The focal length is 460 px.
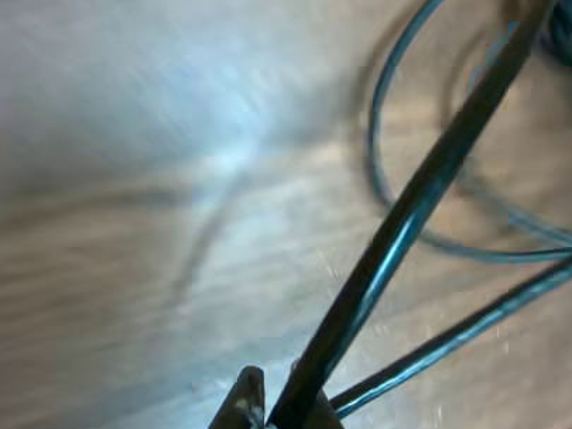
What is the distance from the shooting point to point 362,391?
0.188m

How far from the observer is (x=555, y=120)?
0.683 feet

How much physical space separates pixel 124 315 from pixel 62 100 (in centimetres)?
7.5

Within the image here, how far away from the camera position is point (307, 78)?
175 millimetres

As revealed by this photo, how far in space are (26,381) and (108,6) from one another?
0.424 feet

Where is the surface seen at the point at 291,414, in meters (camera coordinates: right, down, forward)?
(0.001, 0.033, 0.074)

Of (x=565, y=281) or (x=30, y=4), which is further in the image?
(x=565, y=281)

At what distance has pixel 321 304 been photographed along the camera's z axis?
0.181m

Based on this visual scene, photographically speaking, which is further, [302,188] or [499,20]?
[499,20]

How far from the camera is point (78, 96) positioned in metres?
0.153

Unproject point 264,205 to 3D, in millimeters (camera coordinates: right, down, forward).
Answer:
(-8, -3, 172)

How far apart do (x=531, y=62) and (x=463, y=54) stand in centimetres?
3.5

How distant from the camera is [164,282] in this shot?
0.163m

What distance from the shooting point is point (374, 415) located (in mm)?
190

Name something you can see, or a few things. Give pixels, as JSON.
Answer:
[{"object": "thin black cables", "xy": [431, 188]}]

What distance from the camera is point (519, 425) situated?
212 mm

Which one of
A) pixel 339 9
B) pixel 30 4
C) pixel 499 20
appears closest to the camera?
pixel 30 4

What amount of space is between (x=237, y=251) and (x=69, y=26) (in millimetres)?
94
